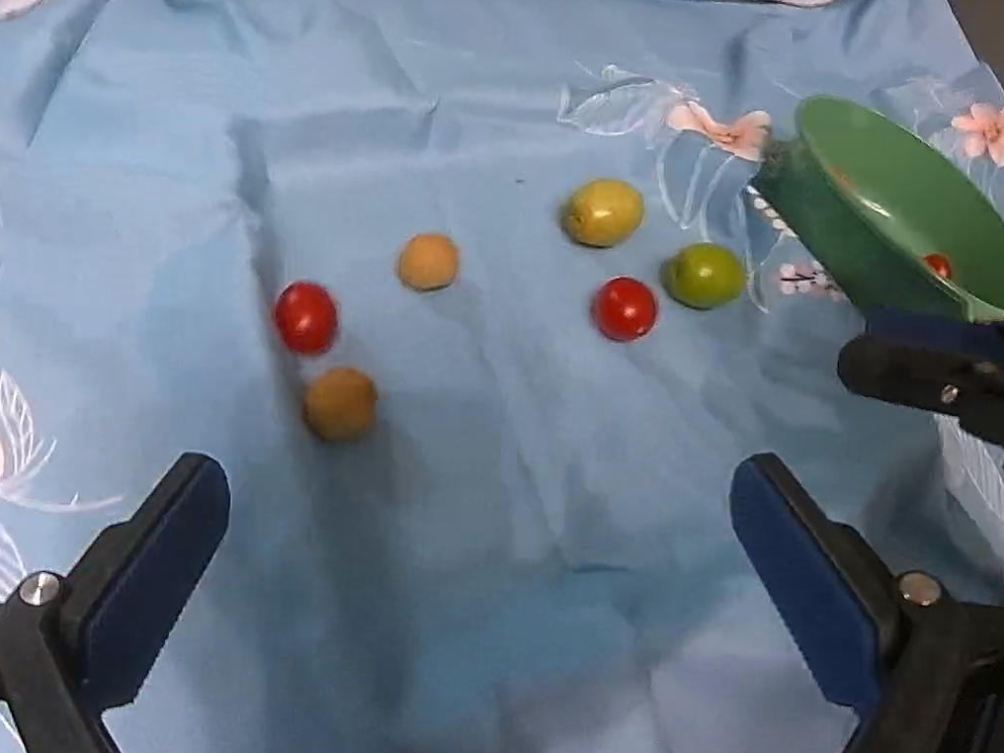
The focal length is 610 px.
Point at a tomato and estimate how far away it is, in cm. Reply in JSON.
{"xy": [306, 312], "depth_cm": 22.5}
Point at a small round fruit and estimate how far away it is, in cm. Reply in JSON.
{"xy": [625, 307], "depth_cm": 26.3}
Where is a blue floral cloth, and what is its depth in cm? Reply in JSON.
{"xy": [482, 655], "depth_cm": 15.3}
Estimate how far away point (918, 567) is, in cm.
20.2
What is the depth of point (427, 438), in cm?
22.2
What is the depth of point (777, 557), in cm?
8.6
